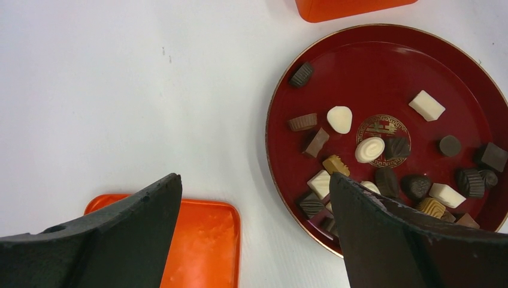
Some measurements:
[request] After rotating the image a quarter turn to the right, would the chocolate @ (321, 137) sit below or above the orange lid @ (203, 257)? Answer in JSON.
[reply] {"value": "below"}
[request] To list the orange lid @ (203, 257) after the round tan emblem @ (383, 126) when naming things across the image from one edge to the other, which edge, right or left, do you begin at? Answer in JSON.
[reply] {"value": "right"}
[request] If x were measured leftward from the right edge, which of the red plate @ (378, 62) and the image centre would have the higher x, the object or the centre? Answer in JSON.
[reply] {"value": "the centre"}
